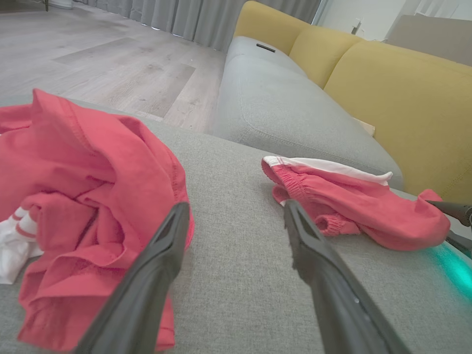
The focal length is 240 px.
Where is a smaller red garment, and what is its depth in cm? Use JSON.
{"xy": [349, 202], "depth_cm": 25.7}
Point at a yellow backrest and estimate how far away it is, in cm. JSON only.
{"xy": [458, 118], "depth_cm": 65.3}
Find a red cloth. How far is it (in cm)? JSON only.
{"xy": [76, 165], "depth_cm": 14.8}
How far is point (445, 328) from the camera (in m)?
0.23
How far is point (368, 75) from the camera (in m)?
1.12
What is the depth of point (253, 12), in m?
2.38
